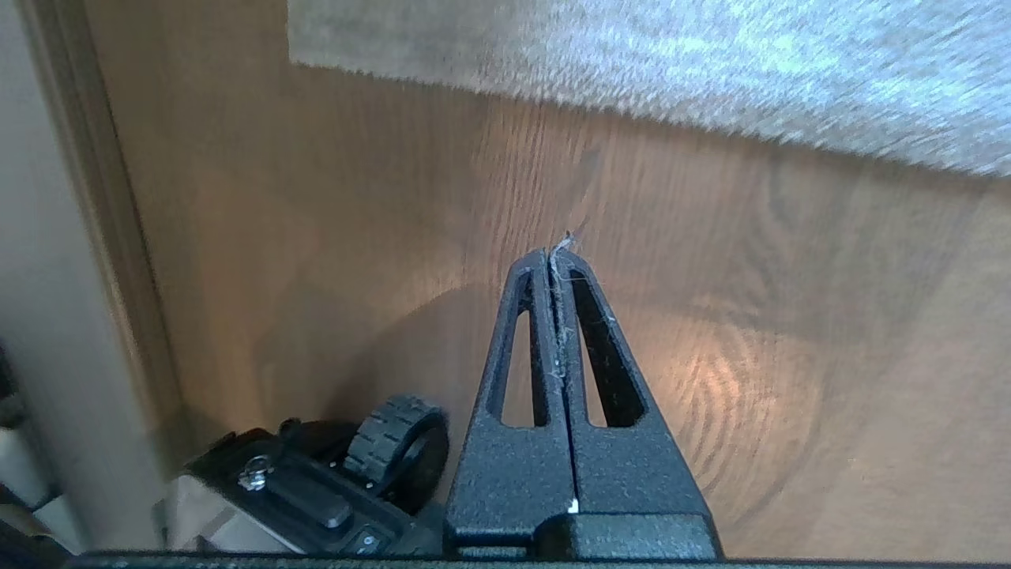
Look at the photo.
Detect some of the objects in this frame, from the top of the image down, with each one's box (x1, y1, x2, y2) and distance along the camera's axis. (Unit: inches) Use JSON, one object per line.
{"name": "gray rug", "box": [288, 0, 1011, 175], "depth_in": 12.1}
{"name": "black wheeled device", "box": [168, 395, 449, 556], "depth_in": 18.5}

